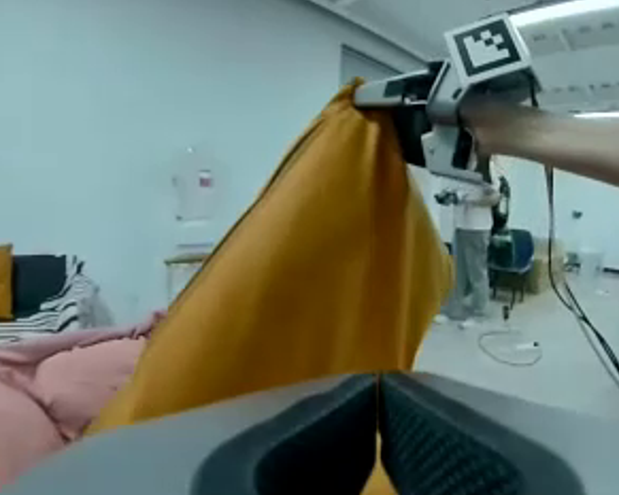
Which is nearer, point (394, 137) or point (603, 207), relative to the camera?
point (394, 137)

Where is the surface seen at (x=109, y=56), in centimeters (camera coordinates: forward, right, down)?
(162.4, -124.5, -109.7)

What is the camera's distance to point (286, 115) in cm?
236.5

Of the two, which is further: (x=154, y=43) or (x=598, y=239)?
(x=598, y=239)

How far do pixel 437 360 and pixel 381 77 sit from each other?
9.156ft

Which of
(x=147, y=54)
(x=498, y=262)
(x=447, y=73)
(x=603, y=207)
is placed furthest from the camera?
(x=603, y=207)

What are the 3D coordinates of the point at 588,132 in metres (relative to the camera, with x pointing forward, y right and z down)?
(0.199, 0.237, -0.097)

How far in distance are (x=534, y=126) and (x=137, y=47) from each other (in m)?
2.252

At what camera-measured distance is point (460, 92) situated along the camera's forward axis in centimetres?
24.3

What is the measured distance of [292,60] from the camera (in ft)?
7.543

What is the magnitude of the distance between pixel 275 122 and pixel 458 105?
2263 mm

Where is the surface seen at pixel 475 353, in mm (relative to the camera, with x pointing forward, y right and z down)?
(2002, 1133, 775)

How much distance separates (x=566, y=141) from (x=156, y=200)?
6.948ft

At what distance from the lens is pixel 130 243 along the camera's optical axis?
6.283ft

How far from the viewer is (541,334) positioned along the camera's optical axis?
2.174 m

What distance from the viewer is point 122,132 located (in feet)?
5.798

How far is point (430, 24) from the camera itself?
2.593 metres

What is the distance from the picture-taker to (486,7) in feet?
6.864

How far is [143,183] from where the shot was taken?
189.4 centimetres

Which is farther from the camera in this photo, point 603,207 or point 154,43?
point 603,207

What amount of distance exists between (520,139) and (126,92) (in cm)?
215.2

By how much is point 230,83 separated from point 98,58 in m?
0.862

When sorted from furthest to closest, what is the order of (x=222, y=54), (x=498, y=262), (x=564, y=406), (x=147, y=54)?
(x=498, y=262)
(x=222, y=54)
(x=147, y=54)
(x=564, y=406)
